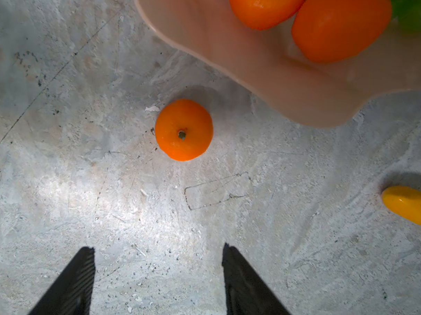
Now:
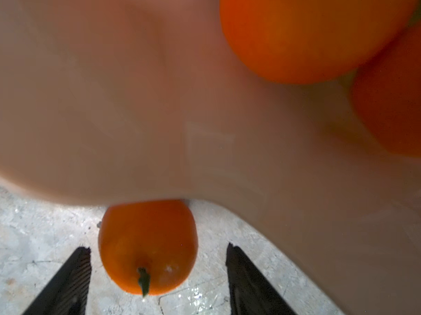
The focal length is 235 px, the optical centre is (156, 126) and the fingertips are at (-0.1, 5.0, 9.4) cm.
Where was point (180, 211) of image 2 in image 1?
[204, 110]
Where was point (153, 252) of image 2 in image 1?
[188, 125]
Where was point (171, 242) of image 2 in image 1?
[198, 123]
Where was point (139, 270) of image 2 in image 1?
[179, 133]
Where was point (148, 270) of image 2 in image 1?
[185, 132]
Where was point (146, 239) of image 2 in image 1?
[185, 117]
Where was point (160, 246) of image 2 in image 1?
[192, 123]
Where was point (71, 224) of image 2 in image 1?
[135, 127]
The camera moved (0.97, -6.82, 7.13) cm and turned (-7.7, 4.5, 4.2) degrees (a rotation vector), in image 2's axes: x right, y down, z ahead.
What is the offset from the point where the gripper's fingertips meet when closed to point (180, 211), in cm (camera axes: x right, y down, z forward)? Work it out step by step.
Same point in image 1: (204, 110)
Lens distortion: small
With the camera's turn undone = (204, 110) rotated by (7.7, -4.5, -4.2) degrees = (183, 75)
Parallax in y = 75 − 211 = -136 px
Pixels from centre = 75 − 126 = -51 px
Depth = (focal length × move down − pixels from centre × move ahead) ÷ parallax = (235 × (-6.82) − (-51) × 7.13) ÷ (-136) = (-1602.7 − (-363.63)) ÷ (-136) = -1239.07 ÷ (-136) = 9.1 cm
Right of the camera ≈ 0.9 cm
Down from the camera ≈ 3.1 cm
From the fingertips = (right, down, depth) − fingertips = (0.9, 3.1, 9.1) − (-0.1, 5.0, 9.4) = (1.0, -1.9, -0.3) cm
Between the fingers? no
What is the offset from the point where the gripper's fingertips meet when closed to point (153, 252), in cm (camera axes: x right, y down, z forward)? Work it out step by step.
Same point in image 1: (188, 125)
Lens distortion: small
With the camera's turn undone = (188, 125) rotated by (7.7, -4.5, -4.2) degrees = (168, 92)
Parallax in y = 92 − 252 = -160 px
Pixels from centre = 92 − 126 = -34 px
Depth = (focal length × move down − pixels from centre × move ahead) ÷ parallax = (235 × (-6.82) − (-34) × 7.13) ÷ (-160) = (-1602.7 − (-242.42)) ÷ (-160) = -1360.28 ÷ (-160) = 8.5 cm
Right of the camera ≈ -0.1 cm
Down from the camera ≈ 4.3 cm
From the fingertips = (right, down, depth) − fingertips = (-0.1, 4.3, 8.5) − (-0.1, 5.0, 9.4) = (0.0, -0.7, -0.9) cm
Between the fingers? maybe
